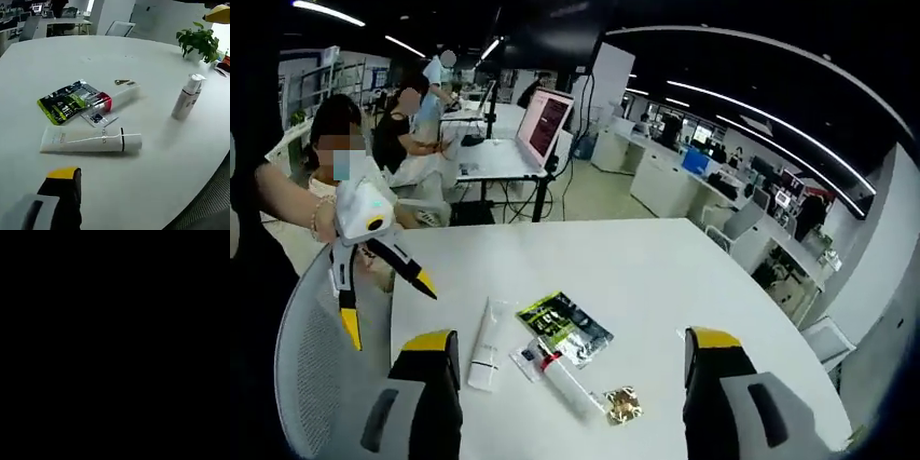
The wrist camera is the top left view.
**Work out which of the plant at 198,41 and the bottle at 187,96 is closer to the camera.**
the bottle

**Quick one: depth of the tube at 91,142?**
23.2 centimetres

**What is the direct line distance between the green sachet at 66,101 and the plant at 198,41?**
97.8 centimetres

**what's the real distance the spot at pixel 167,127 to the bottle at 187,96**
8.9 centimetres

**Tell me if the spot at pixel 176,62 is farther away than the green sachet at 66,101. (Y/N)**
Y

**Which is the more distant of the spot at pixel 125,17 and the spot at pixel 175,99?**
the spot at pixel 125,17

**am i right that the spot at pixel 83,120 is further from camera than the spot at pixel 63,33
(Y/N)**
N

